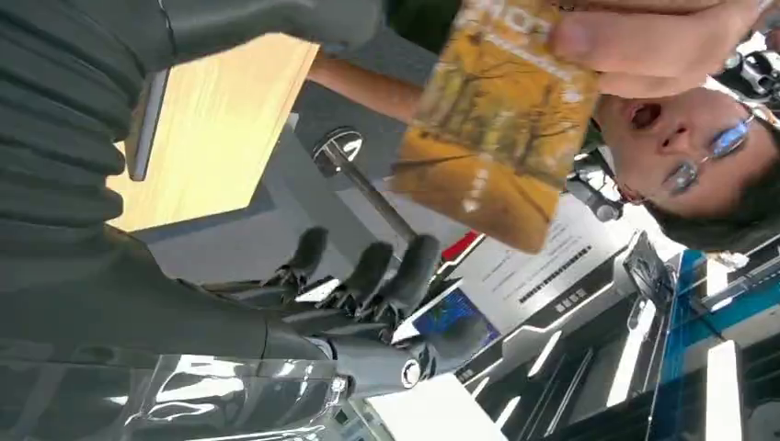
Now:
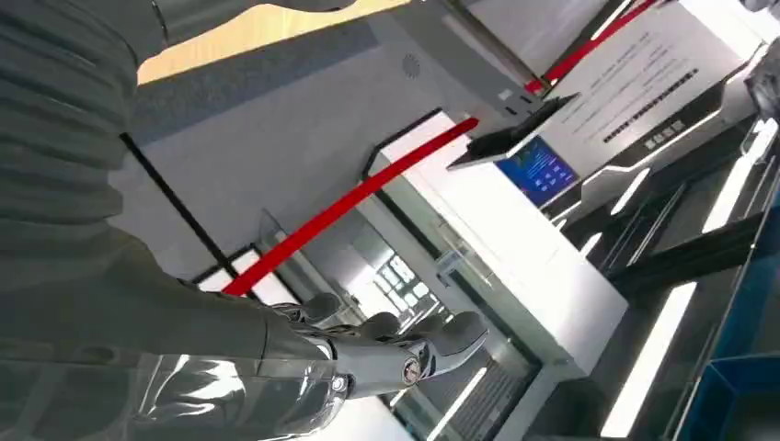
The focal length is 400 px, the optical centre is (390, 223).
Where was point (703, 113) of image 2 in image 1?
[600, 284]
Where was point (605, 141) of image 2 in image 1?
[521, 301]
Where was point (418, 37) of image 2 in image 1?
[312, 210]
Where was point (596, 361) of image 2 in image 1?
out of view
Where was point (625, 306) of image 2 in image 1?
out of view
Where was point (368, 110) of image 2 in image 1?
[279, 261]
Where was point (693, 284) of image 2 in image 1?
out of view
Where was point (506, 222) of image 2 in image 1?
[417, 386]
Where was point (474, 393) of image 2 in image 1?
out of view
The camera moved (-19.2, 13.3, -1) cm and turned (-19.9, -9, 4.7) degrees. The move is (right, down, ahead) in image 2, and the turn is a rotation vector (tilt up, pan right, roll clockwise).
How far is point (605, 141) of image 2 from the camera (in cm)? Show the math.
In image 1: (521, 301)
Lens distortion: small
Without the rotation = (521, 301) rotated by (19.9, 9, -4.7) degrees = (596, 146)
Shift in x = 596 - 605 = -9 px, too small to triangulate
Depth by eye ≈ 654.8 cm
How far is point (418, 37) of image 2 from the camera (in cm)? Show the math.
In image 1: (312, 210)
Lens distortion: small
Without the rotation = (312, 210) rotated by (19.9, 9, -4.7) degrees = (366, 69)
Shift in x = 366 - 418 = -52 px
Pixels from centre = 366 - 390 = -24 px
Depth = (focal length · move right - pixels from centre · move ahead) / shift = (400 · (-19.2) - (-24) · (-1)) / (-52) = (-7680 - 24) / (-52) = -7704 / (-52) = 148.2 cm
